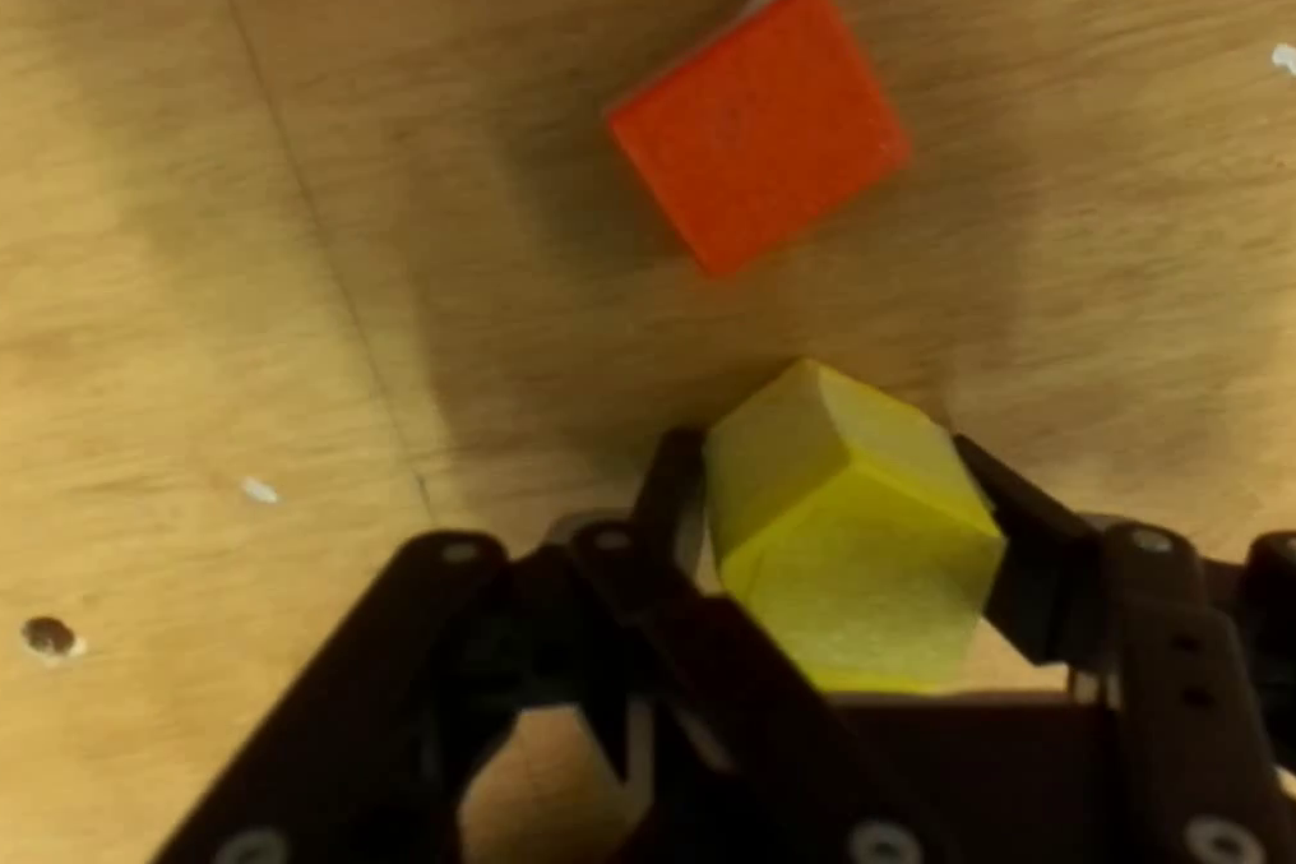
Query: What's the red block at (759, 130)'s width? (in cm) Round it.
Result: ~3 centimetres
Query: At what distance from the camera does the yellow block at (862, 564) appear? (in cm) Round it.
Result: ~13 centimetres
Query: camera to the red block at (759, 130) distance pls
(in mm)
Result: ~123 millimetres
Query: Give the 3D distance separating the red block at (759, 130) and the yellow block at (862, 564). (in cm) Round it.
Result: ~6 centimetres
